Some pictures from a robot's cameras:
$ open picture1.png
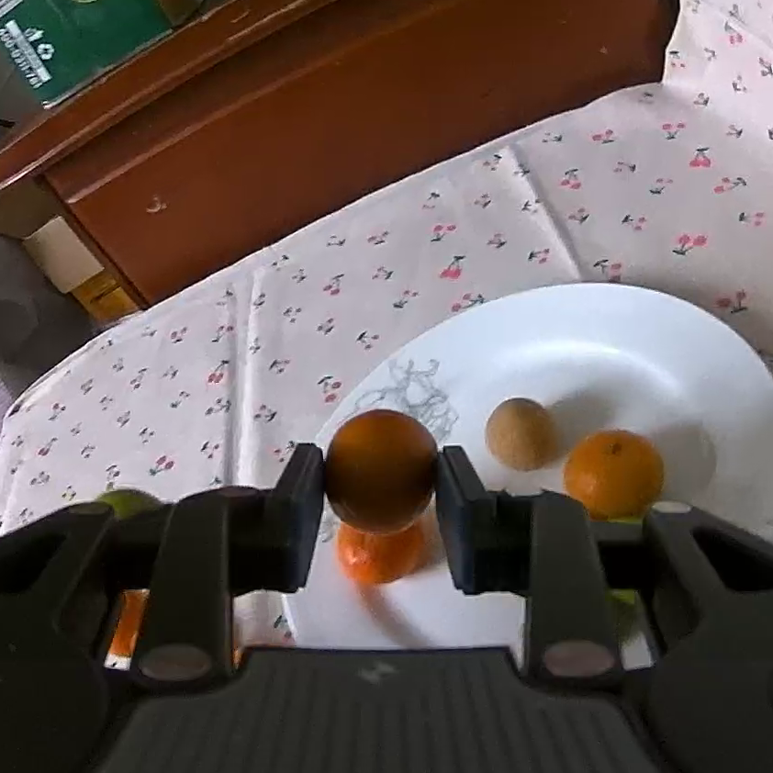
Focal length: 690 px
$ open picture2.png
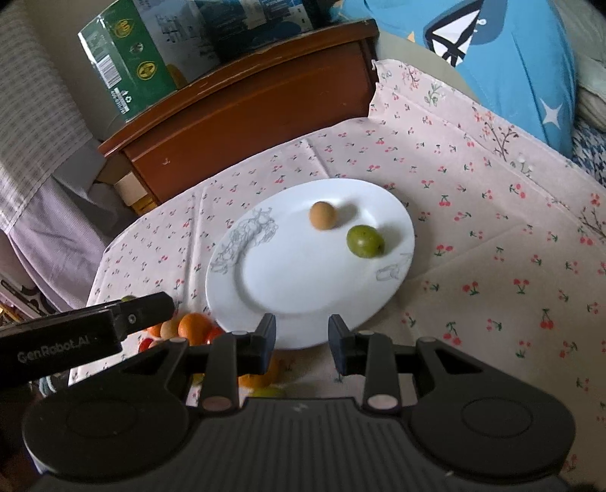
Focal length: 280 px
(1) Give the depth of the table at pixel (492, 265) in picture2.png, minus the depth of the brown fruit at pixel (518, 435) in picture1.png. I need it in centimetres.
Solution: -6.0 cm
